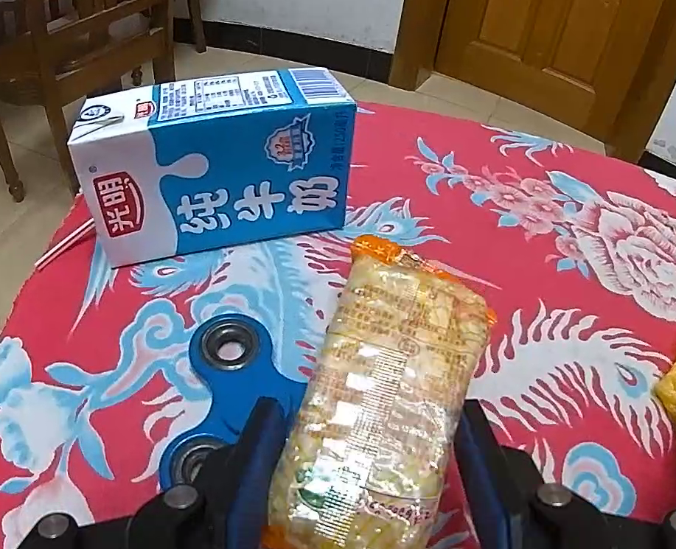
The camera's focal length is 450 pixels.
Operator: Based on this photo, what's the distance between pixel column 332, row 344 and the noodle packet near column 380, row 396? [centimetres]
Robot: 1.9 centimetres
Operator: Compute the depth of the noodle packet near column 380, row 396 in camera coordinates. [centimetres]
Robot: 10.9 centimetres
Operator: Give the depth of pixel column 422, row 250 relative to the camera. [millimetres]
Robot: 200 millimetres
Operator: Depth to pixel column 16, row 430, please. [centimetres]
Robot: 12.5 centimetres
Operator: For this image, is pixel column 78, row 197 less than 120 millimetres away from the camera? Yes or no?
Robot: no
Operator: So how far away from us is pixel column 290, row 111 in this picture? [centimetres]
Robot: 15.6 centimetres
